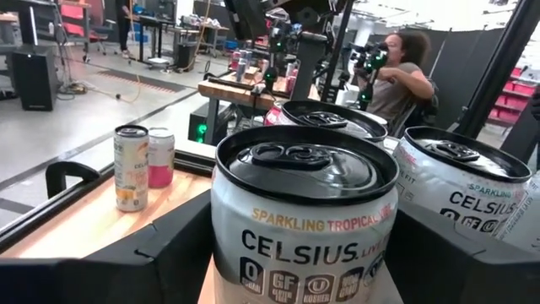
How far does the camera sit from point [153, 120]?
3.15m.
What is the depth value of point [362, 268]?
0.07m.
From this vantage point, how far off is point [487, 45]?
2.77m.
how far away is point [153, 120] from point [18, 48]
1.41m.
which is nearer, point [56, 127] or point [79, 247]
Point [79, 247].
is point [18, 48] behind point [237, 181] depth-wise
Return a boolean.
True
